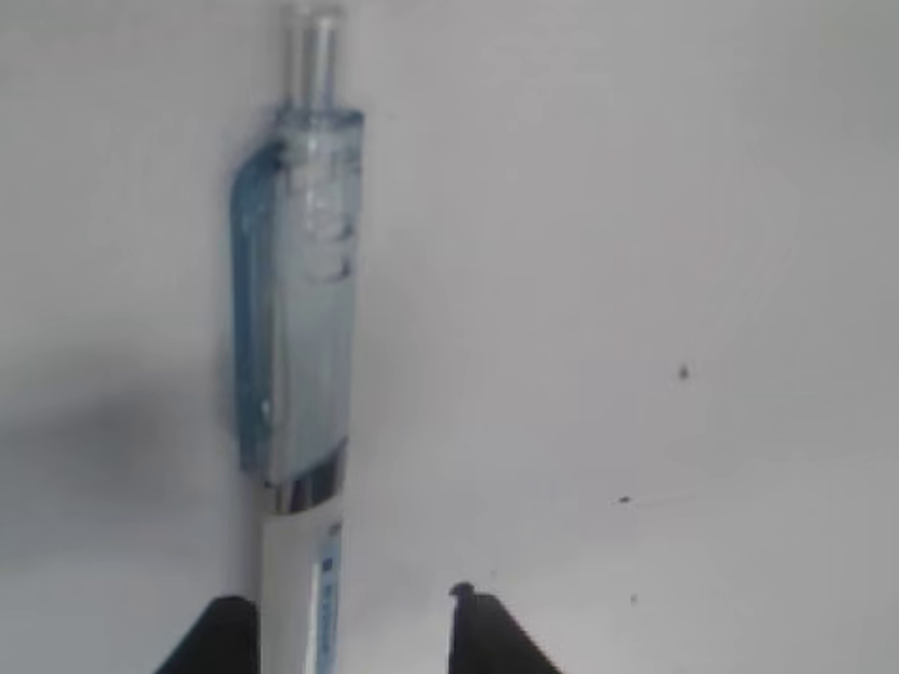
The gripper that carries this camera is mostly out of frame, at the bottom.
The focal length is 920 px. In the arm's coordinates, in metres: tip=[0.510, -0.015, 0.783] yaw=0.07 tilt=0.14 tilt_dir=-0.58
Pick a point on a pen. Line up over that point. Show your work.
Pen: pixel (295, 489)
Spot straight below the gripper: (344, 595)
Gap right in the picture ≈ -0.007 m
Gap up in the picture ≈ 0.019 m
Picture right, in the arm's axes = (cos(yaw), sin(yaw)) = (cos(0.07), sin(0.07)) = (0.998, 0.070)
Picture up, in the arm's axes = (-sin(yaw), cos(yaw)) = (-0.070, 0.998)
Move = gap right × picture right + gap up × picture up = -0.007 × (0.998, 0.070) + 0.019 × (-0.070, 0.998) = (-0.008, 0.018) m
New position = tip + move = (0.510, -0.015) + (-0.008, 0.018) = (0.502, 0.003) m
Distance to move = √((-0.008)² + 0.018²) = 0.01970 m
Lined up before moving (within 0.02 m)? 0.01970 < 0.02, so yes
